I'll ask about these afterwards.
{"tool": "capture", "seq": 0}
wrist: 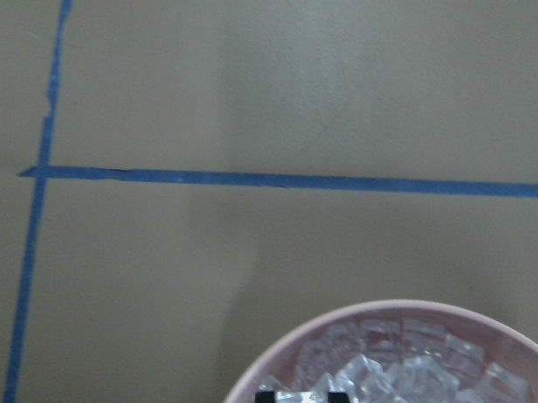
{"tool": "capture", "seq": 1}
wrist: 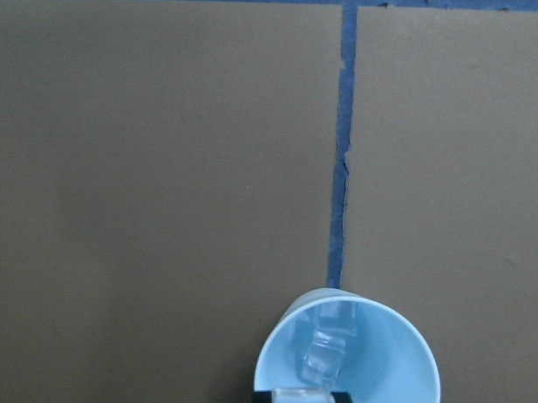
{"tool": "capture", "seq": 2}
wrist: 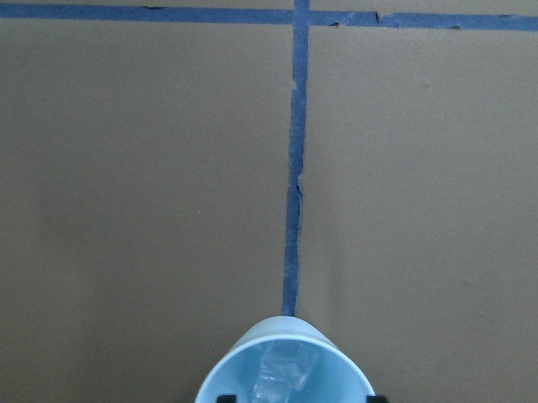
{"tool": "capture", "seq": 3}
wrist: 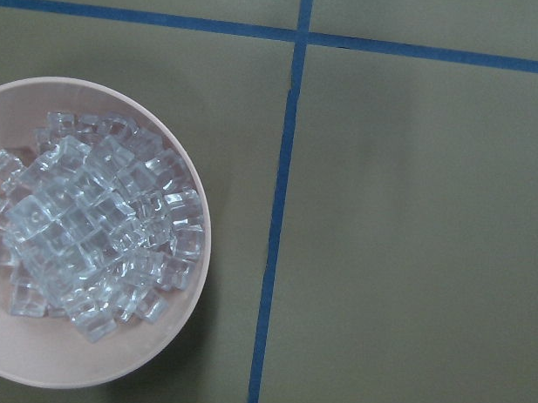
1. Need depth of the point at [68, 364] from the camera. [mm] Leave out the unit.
288
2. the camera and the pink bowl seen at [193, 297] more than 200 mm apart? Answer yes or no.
Yes
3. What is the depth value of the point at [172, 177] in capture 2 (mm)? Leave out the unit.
252
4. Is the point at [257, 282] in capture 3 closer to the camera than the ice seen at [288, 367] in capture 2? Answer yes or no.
No
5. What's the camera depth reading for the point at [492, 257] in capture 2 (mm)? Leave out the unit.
246
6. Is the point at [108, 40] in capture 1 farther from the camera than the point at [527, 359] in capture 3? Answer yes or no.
No
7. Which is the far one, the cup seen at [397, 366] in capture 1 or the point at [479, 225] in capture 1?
point at [479, 225] in capture 1
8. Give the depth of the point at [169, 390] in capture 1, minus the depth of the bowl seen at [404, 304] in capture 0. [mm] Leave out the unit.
60
